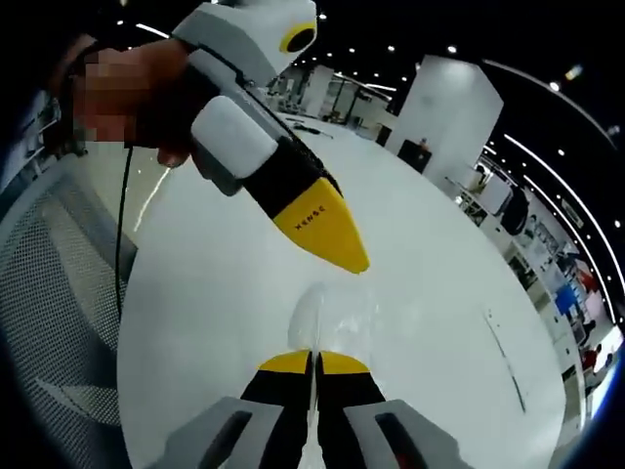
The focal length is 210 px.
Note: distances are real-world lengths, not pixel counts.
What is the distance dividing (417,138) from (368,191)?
2.350 meters

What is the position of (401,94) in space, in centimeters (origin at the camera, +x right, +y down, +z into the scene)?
(136.3, -235.9, 233.8)

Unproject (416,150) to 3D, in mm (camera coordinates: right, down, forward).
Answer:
(1222, -1132, 2050)

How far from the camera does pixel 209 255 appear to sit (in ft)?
0.733

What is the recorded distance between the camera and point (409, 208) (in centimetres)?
55.3

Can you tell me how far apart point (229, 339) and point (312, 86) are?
6786mm

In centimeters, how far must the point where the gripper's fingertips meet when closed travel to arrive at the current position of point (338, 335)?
8.7

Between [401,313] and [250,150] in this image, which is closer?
[250,150]

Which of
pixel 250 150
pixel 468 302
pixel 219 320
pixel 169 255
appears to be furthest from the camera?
pixel 468 302

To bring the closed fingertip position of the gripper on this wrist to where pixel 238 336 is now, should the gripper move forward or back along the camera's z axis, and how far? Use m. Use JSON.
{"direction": "forward", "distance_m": 0.041}

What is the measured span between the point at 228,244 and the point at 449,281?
405 mm

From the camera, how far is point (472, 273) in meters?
0.415

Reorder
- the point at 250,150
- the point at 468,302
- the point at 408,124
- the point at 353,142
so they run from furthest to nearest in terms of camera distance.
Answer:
the point at 408,124, the point at 353,142, the point at 468,302, the point at 250,150

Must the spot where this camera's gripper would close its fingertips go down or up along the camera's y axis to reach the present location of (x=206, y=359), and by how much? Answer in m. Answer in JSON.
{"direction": "down", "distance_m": 0.044}

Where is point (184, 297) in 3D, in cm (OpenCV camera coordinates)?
(-13.3, 5.3, 17.4)

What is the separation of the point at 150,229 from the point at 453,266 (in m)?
0.585

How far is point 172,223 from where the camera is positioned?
236mm

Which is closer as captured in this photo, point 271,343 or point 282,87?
point 271,343

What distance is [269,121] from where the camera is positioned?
0.217 feet

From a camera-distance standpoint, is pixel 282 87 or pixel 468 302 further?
pixel 282 87

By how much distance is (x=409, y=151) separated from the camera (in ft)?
6.968

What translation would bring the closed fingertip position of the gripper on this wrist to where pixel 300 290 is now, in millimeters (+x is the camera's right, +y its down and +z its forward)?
(-28, -3, 104)

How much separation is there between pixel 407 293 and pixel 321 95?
6.668 meters

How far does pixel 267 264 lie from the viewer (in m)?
0.244

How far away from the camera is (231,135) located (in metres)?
0.062

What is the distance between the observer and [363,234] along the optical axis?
36.1 cm

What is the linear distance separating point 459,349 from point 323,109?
21.770 feet
